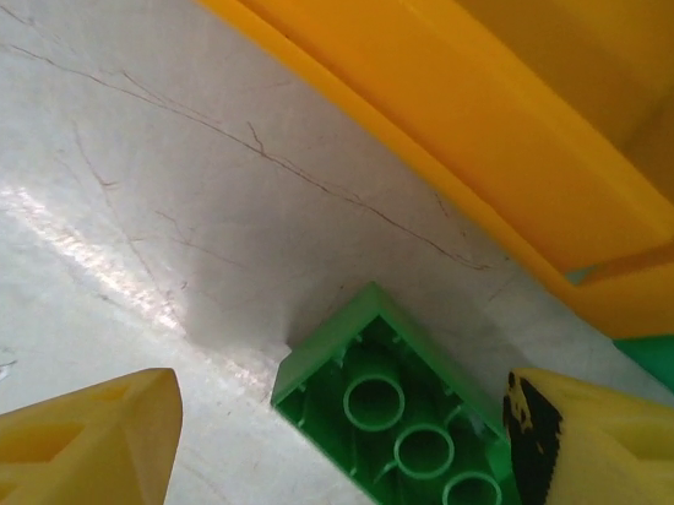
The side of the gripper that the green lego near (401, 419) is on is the right.
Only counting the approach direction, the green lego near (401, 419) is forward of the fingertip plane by 0.007 meters.
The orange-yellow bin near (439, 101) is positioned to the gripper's right.
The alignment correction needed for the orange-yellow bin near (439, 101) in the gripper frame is 0.014 meters right and 0.055 meters up.
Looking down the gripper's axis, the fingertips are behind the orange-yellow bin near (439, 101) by 0.005 meters.
